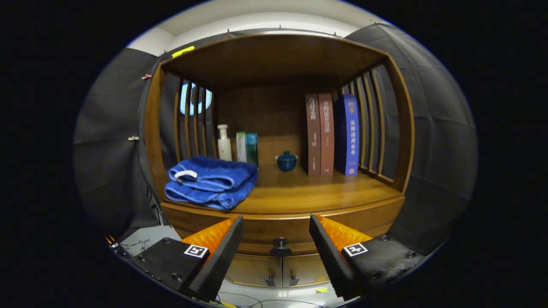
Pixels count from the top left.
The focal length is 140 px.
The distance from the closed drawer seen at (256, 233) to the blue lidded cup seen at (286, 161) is 269 millimetres.
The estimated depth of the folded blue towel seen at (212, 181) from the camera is 246 millimetres.
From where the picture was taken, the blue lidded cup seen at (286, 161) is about 430 millimetres away.
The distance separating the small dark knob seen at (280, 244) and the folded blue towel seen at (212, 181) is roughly 182 millimetres.
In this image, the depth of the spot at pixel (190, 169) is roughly 269 millimetres.
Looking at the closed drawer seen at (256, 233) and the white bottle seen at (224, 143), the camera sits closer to the closed drawer.
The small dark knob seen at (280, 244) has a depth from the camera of 198 millimetres.
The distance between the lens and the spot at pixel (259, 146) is 550 millimetres.
